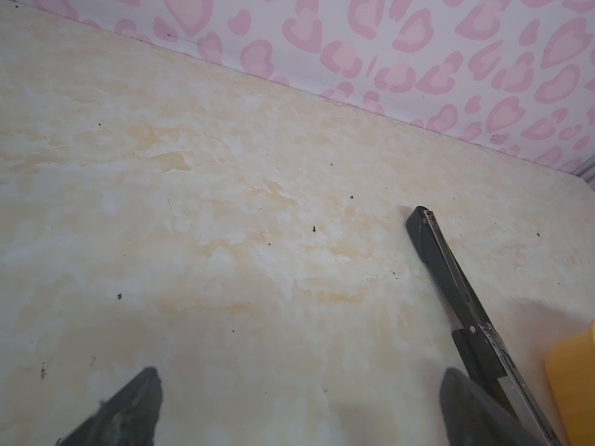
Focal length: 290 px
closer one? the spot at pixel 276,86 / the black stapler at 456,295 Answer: The black stapler at 456,295 is closer.
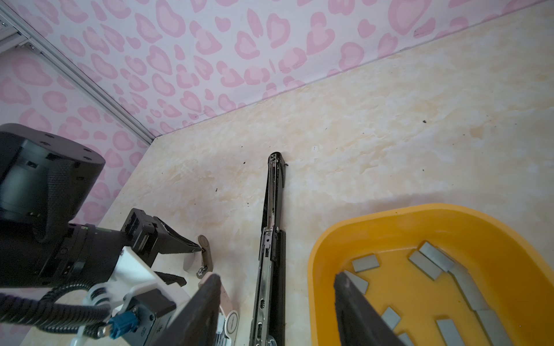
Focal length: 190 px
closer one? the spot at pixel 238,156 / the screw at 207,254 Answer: The screw at 207,254 is closer.
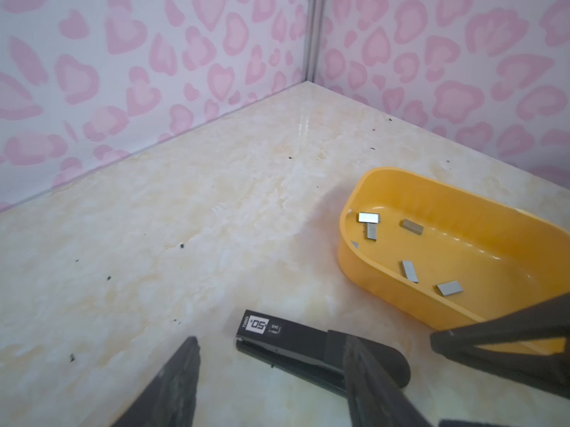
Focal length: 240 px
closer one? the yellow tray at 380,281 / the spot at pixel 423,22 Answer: The yellow tray at 380,281 is closer.
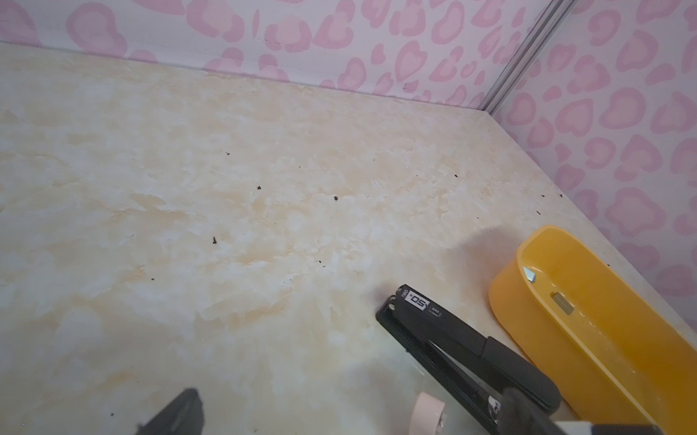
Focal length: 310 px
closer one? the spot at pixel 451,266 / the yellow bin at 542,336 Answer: The yellow bin at 542,336 is closer.
